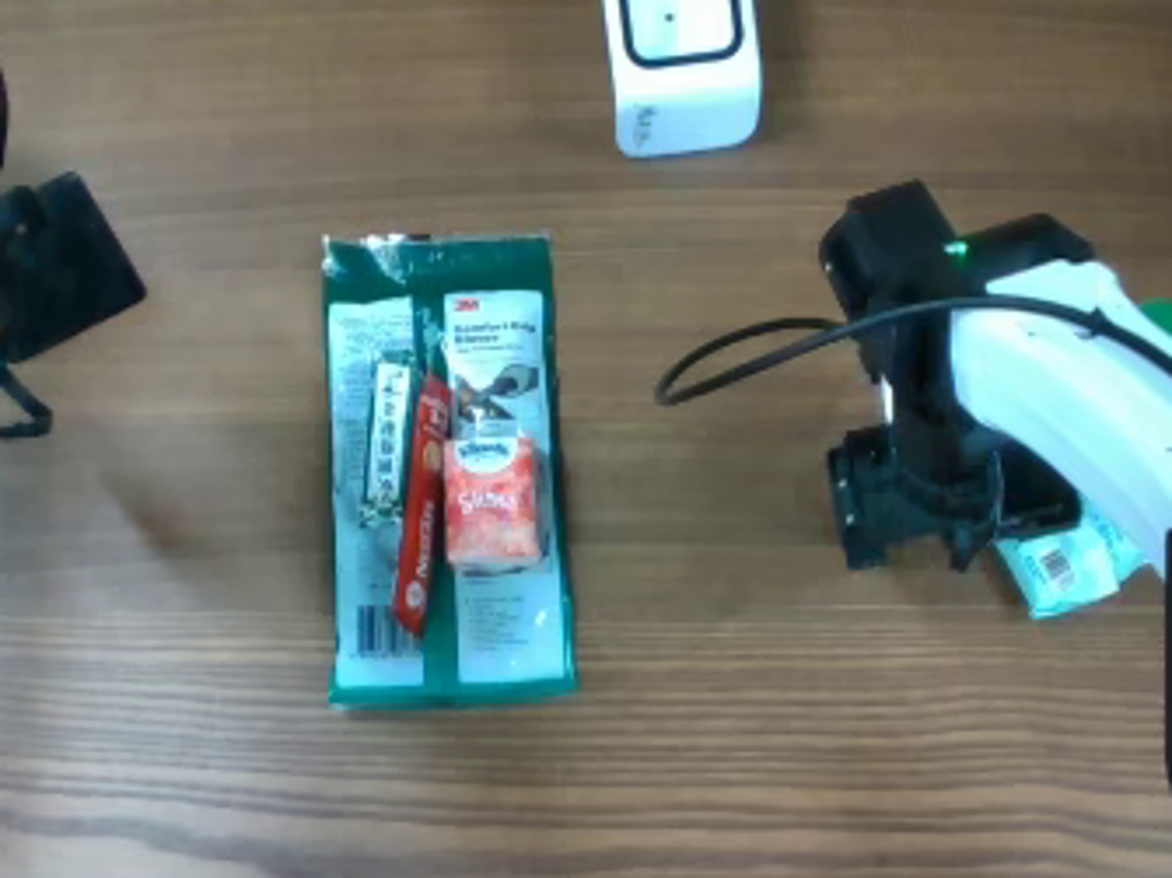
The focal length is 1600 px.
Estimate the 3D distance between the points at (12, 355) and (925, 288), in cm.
40.1
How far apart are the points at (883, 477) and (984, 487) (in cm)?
6.2
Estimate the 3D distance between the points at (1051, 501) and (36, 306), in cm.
49.7
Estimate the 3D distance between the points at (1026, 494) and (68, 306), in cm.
47.3
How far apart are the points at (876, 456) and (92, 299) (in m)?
0.398
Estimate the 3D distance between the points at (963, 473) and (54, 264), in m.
0.435
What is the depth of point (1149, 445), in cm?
53.3
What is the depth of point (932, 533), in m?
0.809
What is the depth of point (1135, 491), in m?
0.548
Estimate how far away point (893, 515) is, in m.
0.818
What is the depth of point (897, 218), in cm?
74.6
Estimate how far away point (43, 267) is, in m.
0.716
